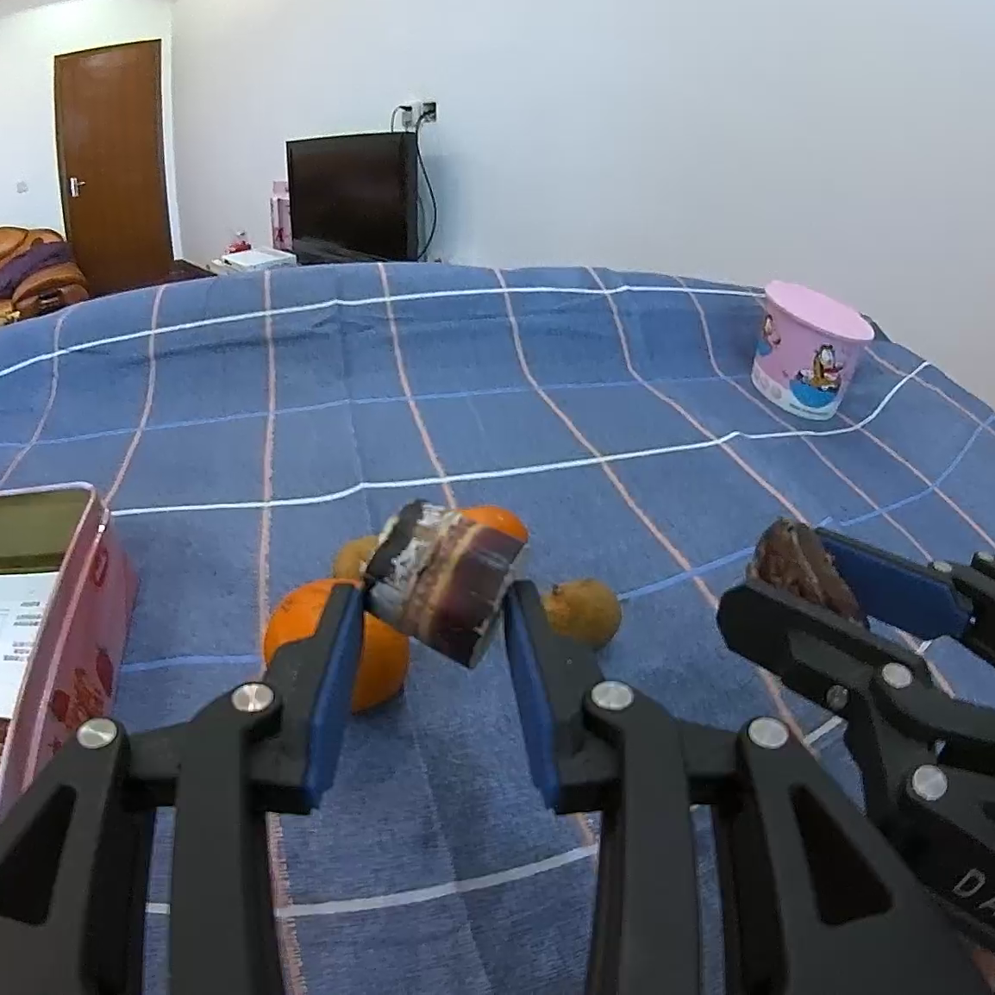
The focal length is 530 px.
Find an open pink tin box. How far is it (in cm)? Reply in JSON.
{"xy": [78, 651], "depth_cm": 13.4}
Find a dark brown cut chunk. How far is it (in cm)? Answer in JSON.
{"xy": [449, 586], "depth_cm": 10.9}
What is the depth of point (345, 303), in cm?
36.2
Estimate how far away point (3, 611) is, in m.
0.170
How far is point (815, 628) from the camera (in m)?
0.084
